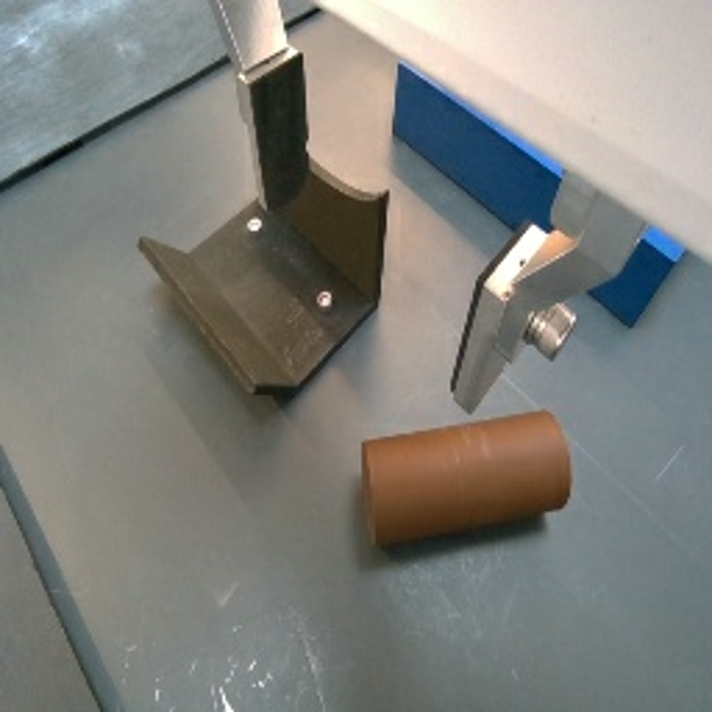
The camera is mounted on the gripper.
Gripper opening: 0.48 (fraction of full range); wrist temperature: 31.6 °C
### Please report the distance between the lens and the table at <168, 599>. I need it in centimetres.
21.9 centimeters

### Can you tell me which is farther away, point <629, 521> or point <385, 79>?
Point <385, 79>

### Between point <513, 48> and point <120, 588>, how much farther out is the latter in centimetres?
15.5 centimeters

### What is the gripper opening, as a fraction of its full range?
0.48 of full range

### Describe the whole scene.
A brown cylinder lies on its side on a scuffed grey surface, near two metal gripper fingers with dark pads. A dark cradle-shaped piece with two screws in it sits by the left finger. A blue piece with flat sides is partly hidden behind the right finger, and a pale, smooth shape covers the upper right corner.

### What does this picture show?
It shows a robot gripper above a grey surface with a brown cylinder, a dark cradle-shaped piece and a blue piece on it.

### Seen from the camera, which is farther off, point <368, 340> or point <485, 668>?
Point <368, 340>

